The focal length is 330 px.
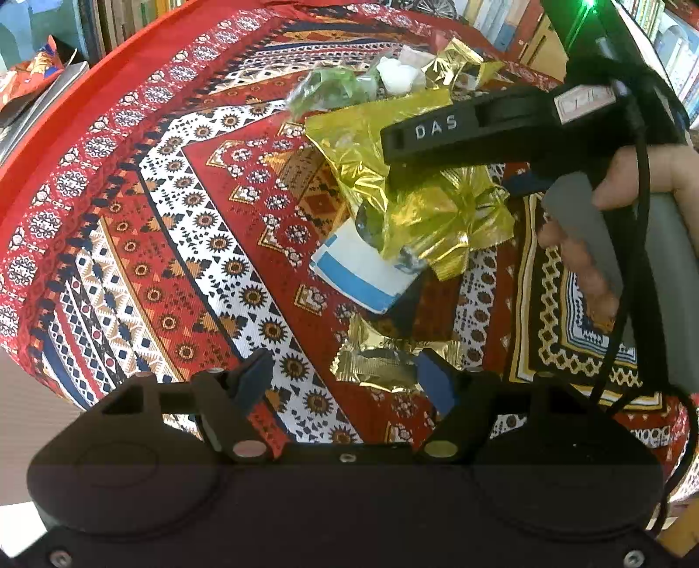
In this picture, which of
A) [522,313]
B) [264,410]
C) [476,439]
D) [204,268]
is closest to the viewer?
[476,439]

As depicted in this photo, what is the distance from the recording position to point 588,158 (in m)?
0.114

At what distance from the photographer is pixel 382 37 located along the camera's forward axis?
0.347m

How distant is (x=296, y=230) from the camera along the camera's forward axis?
0.684ft

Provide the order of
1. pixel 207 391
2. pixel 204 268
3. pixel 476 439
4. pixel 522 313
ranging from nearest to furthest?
1. pixel 476 439
2. pixel 207 391
3. pixel 204 268
4. pixel 522 313

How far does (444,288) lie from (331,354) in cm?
8.5

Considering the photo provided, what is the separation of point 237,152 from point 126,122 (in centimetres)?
11.6

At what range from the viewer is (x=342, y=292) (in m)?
0.194

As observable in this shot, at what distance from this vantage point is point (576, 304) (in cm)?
22.4

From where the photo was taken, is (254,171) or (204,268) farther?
(254,171)

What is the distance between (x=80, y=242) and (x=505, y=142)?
268mm

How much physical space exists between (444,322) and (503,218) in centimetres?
7.5

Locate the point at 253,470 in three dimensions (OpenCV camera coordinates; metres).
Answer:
(-0.018, 0.037, 0.052)

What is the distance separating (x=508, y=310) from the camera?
209 millimetres

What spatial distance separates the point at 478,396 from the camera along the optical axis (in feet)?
0.266

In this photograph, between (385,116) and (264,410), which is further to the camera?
(385,116)

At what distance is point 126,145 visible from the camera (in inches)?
8.14

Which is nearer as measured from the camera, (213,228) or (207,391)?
(207,391)

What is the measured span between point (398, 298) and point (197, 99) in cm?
24.6

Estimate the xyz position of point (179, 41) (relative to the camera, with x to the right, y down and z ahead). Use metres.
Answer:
(-0.183, -0.255, 0.252)

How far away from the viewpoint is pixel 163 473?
0.151ft

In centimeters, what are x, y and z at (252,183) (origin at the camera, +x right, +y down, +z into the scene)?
(-6.7, -6.5, 21.8)

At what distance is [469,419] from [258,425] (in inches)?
5.03
